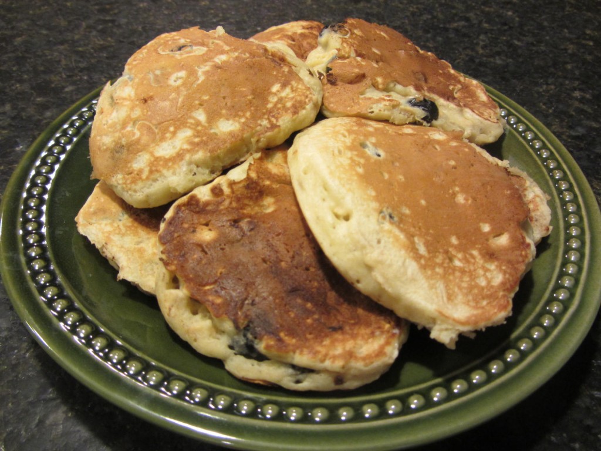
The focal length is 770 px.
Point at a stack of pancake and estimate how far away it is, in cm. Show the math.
Location: (306, 199)
Edges: (90, 148), (533, 249)
Span in the image = √((533 − 90)² + (249 − 148)²) = 454 px
True span ≈ 20.1 cm
Distance from the camera = focal length × true span / span in the image = 770 × 20.1 / 454 = 34.1 cm
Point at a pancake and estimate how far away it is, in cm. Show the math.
Location: (419, 219)
Edges: (293, 143), (519, 280)
Span in the image = √((519 − 293)² + (280 − 143)²) = 264 px
True span ≈ 11.2 cm
Distance from the camera = focal length × true span / span in the image = 770 × 11.2 / 264 = 32.7 cm
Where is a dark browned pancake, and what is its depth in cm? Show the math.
Location: (267, 288)
Edges: (180, 199), (368, 381)
Span in the image = √((368 − 180)² + (381 − 199)²) = 262 px
True span ≈ 10.9 cm
Distance from the camera = focal length × true span / span in the image = 770 × 10.9 / 262 = 32.0 cm
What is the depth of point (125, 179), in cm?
34.3
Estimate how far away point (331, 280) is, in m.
0.325
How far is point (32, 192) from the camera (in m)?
0.368
